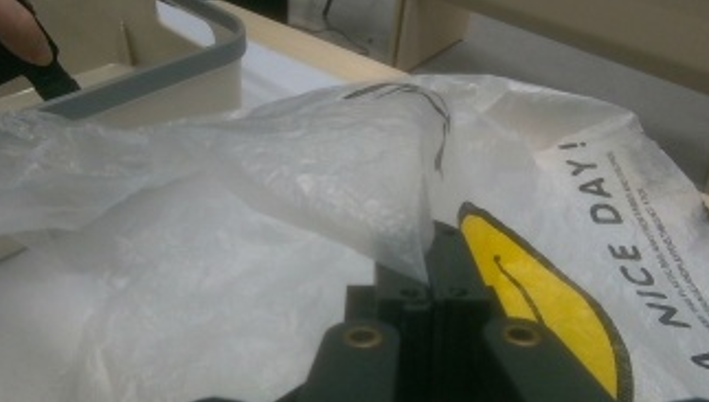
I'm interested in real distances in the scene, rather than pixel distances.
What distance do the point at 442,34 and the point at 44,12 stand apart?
6.089ft

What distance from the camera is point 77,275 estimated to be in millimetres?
287

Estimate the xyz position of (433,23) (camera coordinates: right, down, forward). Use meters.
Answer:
(0.323, -0.717, 1.956)

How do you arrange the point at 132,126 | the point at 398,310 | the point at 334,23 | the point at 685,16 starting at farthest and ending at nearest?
1. the point at 334,23
2. the point at 685,16
3. the point at 132,126
4. the point at 398,310

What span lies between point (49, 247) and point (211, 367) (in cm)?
14.0

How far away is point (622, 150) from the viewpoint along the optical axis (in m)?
0.266

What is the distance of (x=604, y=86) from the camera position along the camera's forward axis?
207.2 centimetres

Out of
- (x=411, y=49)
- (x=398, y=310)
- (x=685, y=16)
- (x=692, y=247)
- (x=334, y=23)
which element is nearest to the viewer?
(x=398, y=310)

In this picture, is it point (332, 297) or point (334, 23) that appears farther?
point (334, 23)

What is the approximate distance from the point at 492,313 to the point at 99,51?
48.4cm

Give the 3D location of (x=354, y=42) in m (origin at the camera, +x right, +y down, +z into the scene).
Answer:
(0.004, -0.694, 2.144)

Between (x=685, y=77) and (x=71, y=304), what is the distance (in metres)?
1.619

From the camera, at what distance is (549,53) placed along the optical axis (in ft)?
7.430

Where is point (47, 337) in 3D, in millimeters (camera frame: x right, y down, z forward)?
(-163, 73, 256)

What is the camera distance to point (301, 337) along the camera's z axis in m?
0.259

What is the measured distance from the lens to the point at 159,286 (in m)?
0.281

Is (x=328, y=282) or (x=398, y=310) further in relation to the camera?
(x=328, y=282)

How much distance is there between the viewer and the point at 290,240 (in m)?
0.307

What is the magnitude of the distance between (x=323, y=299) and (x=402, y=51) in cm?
173.5

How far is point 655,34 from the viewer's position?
1.347 metres

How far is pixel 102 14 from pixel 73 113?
0.218 meters

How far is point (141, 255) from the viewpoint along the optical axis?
0.298m

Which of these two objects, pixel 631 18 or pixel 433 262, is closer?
pixel 433 262
